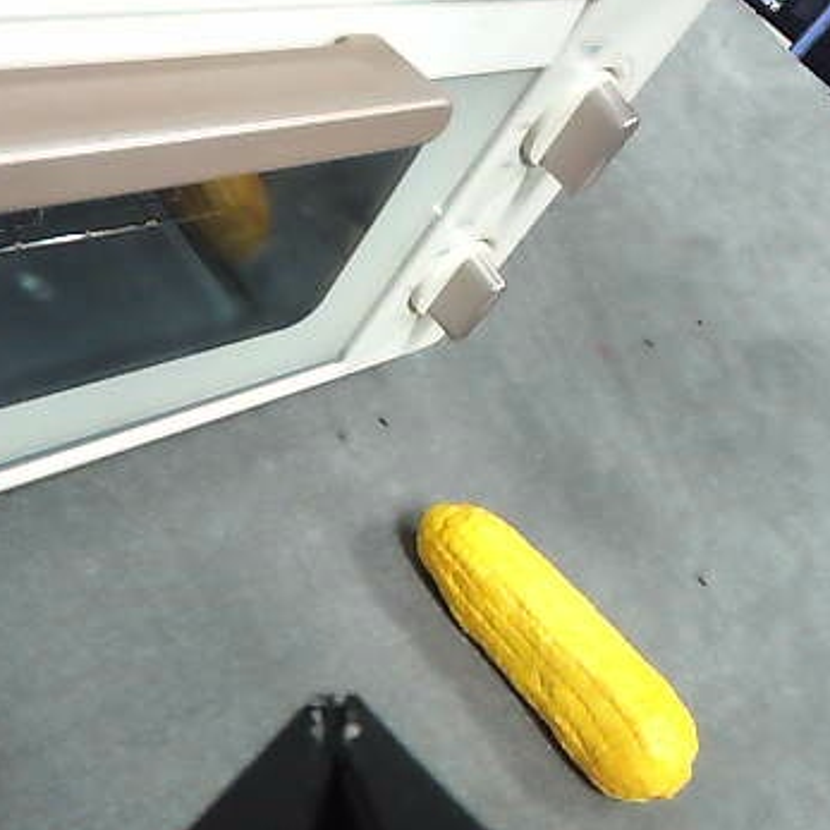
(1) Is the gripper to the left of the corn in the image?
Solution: Yes.
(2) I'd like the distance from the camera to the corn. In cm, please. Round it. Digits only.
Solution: 40
